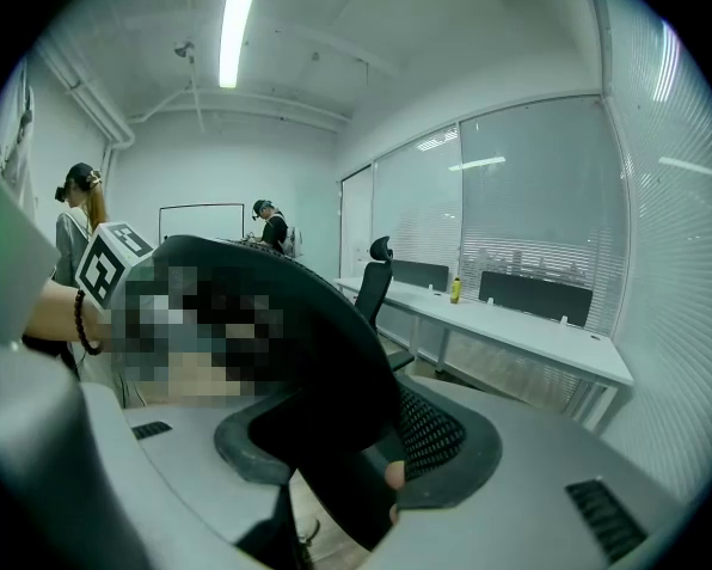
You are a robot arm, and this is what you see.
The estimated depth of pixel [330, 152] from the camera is 3.18 m.
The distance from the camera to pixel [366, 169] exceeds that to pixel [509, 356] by 1.35 m.
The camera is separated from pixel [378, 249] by 1.34 m.
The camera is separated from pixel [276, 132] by 2.65 m.
